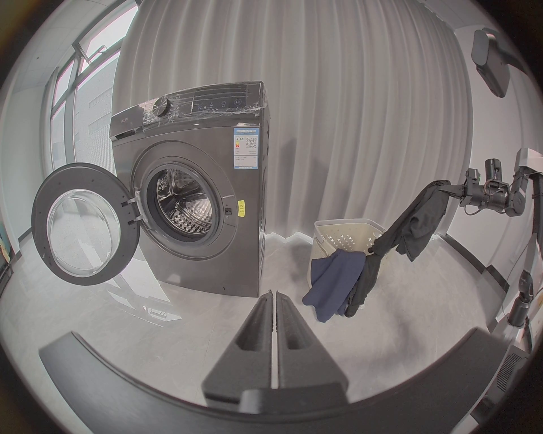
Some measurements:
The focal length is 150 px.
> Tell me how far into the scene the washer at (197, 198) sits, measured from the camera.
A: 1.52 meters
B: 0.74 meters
B
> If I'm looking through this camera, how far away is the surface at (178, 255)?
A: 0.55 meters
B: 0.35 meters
A
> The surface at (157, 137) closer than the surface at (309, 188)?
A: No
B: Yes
B
